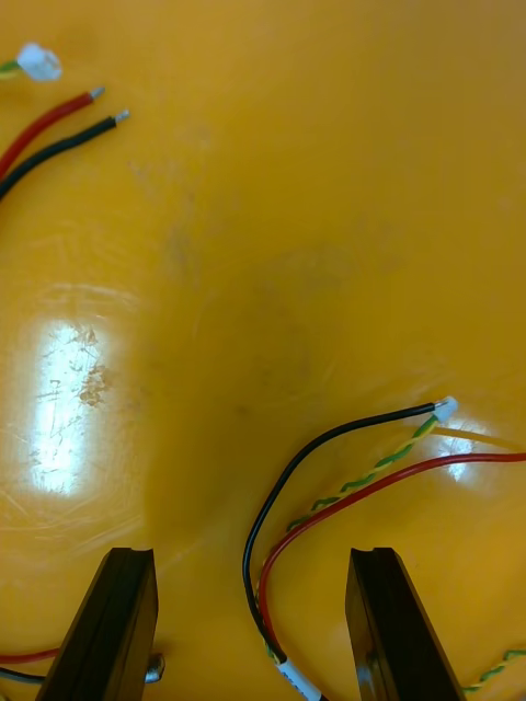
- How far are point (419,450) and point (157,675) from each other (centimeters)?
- My estimate is 10cm.
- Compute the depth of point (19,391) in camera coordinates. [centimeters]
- I'd say 10cm.
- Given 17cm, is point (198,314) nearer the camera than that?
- yes
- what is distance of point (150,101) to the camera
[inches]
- About 3in.
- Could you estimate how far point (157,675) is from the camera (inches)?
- Somewhere near 5in.
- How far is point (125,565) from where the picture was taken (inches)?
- Somewhere near 4in.
